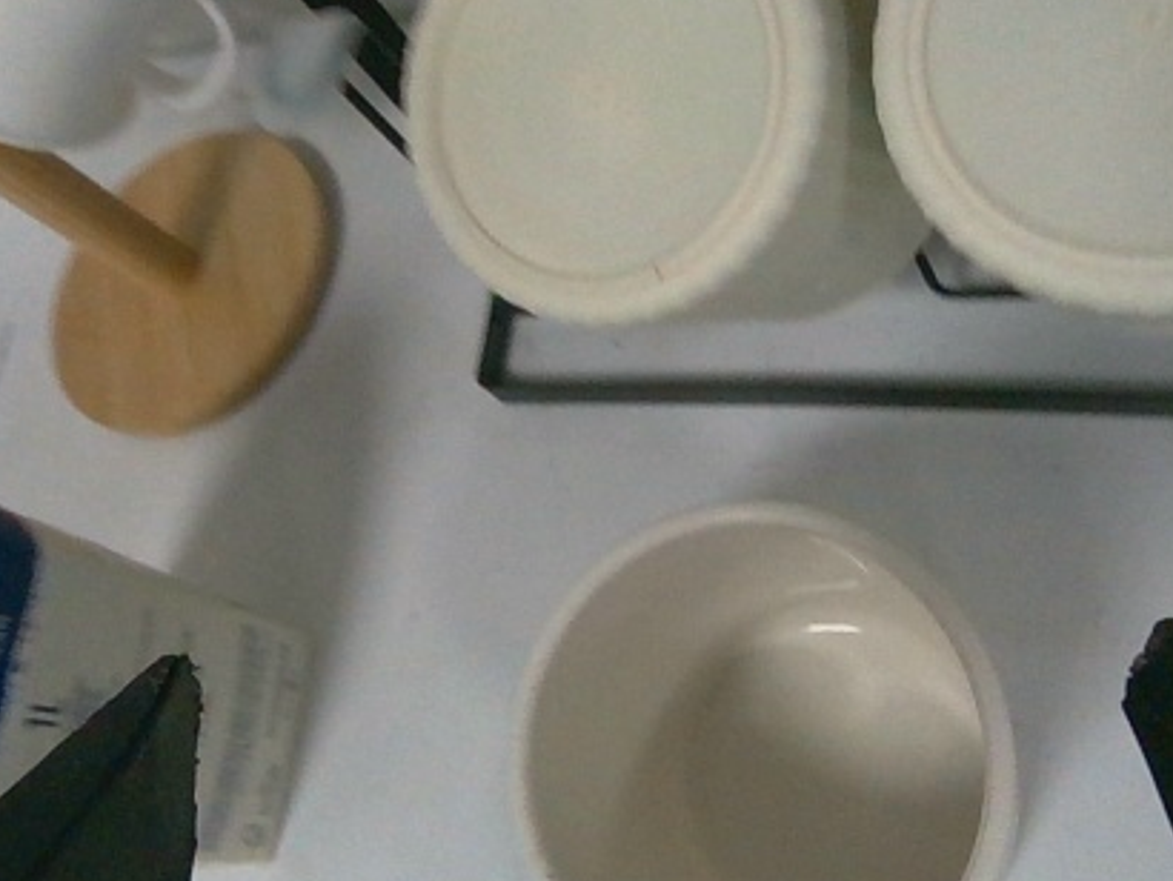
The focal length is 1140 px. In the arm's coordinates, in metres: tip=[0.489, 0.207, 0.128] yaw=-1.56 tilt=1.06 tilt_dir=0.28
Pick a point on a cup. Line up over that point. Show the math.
Cup: pixel (768, 768)
Spot straight below the gripper: (913, 867)
Gap right in the picture ≈ -0.031 m
Gap up in the picture ≈ 0.024 m
Picture right, in the arm's axes = (cos(yaw), sin(yaw)) = (cos(-1.56), sin(-1.56)) = (0.011, -1.000)
Picture up, in the arm's axes = (-sin(yaw), cos(yaw)) = (1.000, 0.011)
Move = gap right × picture right + gap up × picture up = -0.031 × (0.011, -1.000) + 0.024 × (1.000, 0.011) = (0.024, 0.031) m
Goal = tip + move = (0.489, 0.207) + (0.024, 0.031) = (0.513, 0.238) m
Distance to move = √(0.024² + 0.031²) = 0.039 m
Lined up to begin with (within 0.02 m)? 0.039 ≥ 0.02, so no
